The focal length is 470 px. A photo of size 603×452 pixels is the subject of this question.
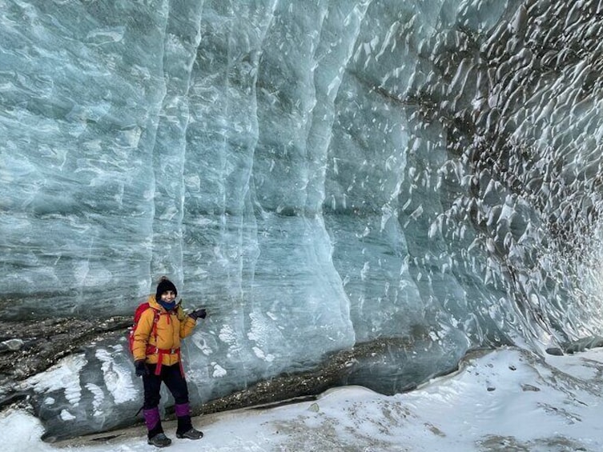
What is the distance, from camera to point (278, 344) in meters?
4.17

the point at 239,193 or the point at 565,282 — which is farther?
the point at 565,282

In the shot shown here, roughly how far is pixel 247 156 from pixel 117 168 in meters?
1.17

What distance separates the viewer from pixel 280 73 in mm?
4596

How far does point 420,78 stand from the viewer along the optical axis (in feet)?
19.7

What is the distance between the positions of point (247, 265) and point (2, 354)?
6.24 feet

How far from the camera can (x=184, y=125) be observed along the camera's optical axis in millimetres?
3997

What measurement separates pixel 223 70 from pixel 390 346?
313cm

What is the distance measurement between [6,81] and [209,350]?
242 cm

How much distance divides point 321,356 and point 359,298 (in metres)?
0.78

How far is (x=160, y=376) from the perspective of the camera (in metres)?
3.28

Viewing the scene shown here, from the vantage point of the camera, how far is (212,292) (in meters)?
3.99

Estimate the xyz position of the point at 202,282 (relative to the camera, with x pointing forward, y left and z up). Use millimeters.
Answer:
(3966, 827, -474)

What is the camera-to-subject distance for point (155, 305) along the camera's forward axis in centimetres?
327

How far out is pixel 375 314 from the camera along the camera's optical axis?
494 centimetres

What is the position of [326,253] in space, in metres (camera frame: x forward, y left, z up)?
(4.76, -0.25, -0.27)

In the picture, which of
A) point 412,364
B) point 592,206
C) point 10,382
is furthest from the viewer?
point 592,206

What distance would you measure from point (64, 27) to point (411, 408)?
4.33 meters

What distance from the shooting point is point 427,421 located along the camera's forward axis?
14.1 feet

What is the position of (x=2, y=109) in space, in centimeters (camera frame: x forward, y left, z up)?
(325, 203, 79)

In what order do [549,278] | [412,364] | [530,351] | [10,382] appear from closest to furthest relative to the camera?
[10,382] → [412,364] → [530,351] → [549,278]

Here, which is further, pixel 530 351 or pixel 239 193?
pixel 530 351

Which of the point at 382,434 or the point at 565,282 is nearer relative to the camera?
the point at 382,434
